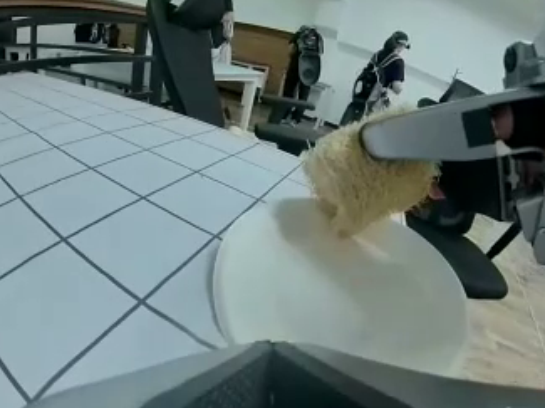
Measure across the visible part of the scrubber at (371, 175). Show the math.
Actual span ≈ 7.0 cm
Opposite edges: (349, 124), (390, 217)
Span in the image = √((390 − 349)² + (217 − 124)²) = 102 px
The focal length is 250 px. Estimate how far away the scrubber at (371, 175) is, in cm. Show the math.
Depth = focal length × actual span ÷ span in the image = 250 × 7.0 ÷ 102 = 17.2 cm
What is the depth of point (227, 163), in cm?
27.2
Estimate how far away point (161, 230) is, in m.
0.164
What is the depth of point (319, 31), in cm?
359.6
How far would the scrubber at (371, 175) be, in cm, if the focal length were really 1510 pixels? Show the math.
Depth = focal length × actual span ÷ span in the image = 1510 × 7.0 ÷ 102 = 103.6 cm
